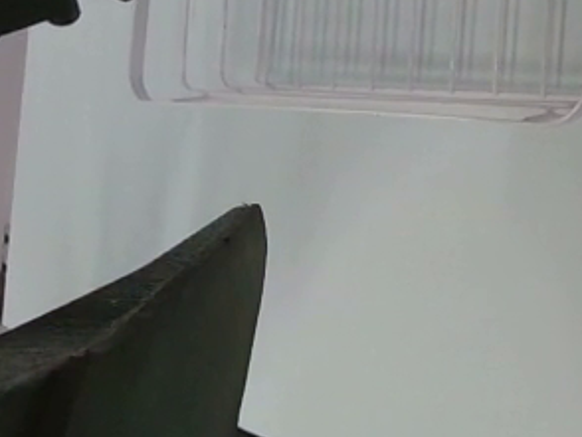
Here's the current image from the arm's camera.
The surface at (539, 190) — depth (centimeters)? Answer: Somewhere near 43.3 centimeters.
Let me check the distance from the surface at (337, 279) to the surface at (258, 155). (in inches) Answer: Roughly 4.6 inches.
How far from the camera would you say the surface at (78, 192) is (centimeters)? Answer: Depth: 75.2 centimeters.
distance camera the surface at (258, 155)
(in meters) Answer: Estimated at 0.591 meters.
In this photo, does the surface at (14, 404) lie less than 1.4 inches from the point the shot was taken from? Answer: Nope
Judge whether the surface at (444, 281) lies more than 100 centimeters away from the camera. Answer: Nope
